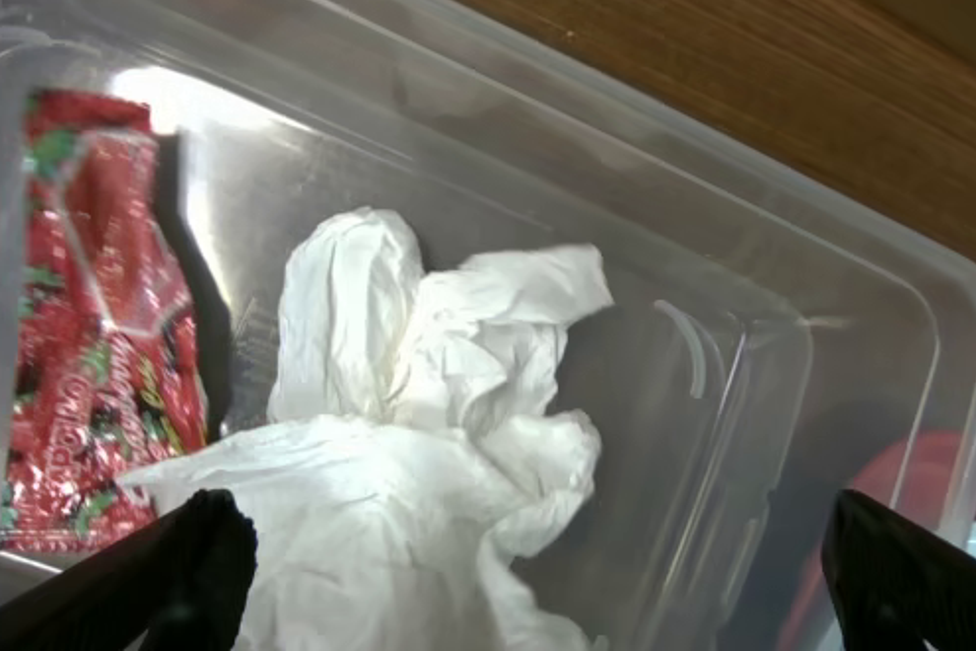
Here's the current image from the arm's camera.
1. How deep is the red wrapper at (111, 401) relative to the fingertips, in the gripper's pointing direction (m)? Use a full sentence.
The approach depth from the fingertips to the red wrapper at (111, 401) is about 0.087 metres.
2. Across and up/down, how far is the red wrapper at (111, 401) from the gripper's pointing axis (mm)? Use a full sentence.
The alignment correction needed for the red wrapper at (111, 401) in the end effector's frame is 129 millimetres to the left and 40 millimetres down.
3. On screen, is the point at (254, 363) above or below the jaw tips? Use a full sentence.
In the shot, the point at (254, 363) is above the jaw tips.
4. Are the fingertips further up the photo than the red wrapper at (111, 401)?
No.
